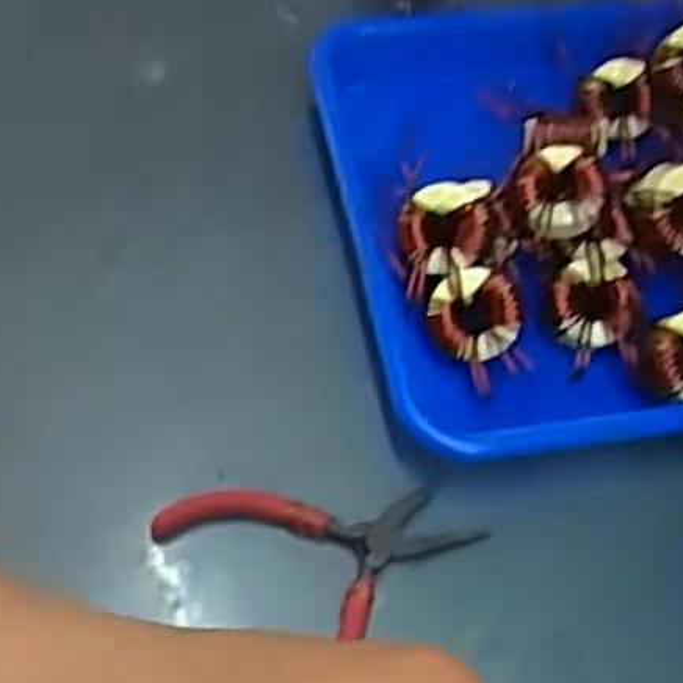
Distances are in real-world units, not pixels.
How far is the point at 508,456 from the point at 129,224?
209mm

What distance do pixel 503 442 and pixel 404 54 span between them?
22.8cm

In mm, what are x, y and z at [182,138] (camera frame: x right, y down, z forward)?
(-84, -107, 570)

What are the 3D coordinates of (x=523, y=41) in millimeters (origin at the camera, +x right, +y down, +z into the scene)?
(93, -153, 562)

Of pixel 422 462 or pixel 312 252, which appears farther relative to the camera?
pixel 312 252

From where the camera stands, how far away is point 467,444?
1.373ft

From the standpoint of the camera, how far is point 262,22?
597mm

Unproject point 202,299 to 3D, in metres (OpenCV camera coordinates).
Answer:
(-0.064, -0.019, 0.500)

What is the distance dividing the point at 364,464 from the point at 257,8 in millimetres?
278

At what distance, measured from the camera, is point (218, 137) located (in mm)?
574

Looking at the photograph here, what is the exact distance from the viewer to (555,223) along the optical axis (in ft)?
1.54

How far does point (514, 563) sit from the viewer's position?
0.42 meters

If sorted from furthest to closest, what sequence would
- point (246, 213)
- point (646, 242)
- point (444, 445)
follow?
1. point (246, 213)
2. point (646, 242)
3. point (444, 445)

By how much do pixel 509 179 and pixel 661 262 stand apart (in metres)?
0.07

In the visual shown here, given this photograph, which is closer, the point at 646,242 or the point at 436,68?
the point at 646,242

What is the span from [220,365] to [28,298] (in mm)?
91

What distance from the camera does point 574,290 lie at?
47.5 cm

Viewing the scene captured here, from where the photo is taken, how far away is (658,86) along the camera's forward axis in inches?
21.07

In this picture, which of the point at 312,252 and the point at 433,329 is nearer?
the point at 433,329

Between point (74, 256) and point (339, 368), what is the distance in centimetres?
13.3

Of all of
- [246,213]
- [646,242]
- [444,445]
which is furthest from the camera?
[246,213]

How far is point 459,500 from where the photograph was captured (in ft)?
1.41

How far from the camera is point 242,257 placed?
51.5 cm
